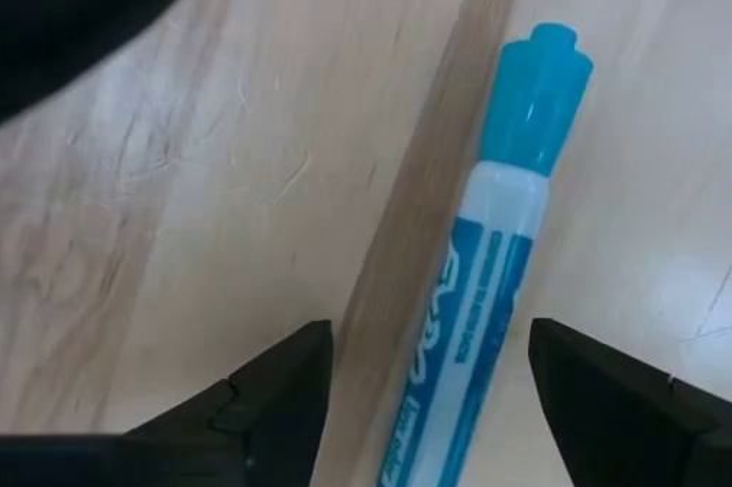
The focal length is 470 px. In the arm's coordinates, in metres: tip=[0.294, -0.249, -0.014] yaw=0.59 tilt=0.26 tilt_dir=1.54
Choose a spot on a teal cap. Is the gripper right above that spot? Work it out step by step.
Teal cap: at (534, 106)
Where the gripper would land: (435, 343)
Offset right in the image ≈ 0.015 m
Offset up in the image ≈ 0.050 m
Image right, in the arm's axes = (cos(yaw), sin(yaw)) = (cos(0.59), sin(0.59)) = (0.831, 0.556)
Image up, in the arm's axes = (-sin(yaw), cos(yaw)) = (-0.556, 0.831)
Move = offset right · image right + offset up · image up = 0.015 · (0.831, 0.556) + 0.050 · (-0.556, 0.831) = (-0.015, 0.050) m
Target = tip + move = (0.294, -0.249) + (-0.015, 0.050) = (0.279, -0.199) m
Distance to move = √((-0.015)² + 0.050²) = 0.052 m
Lined up (within 0.02 m)? 0.052 ≥ 0.02, so no
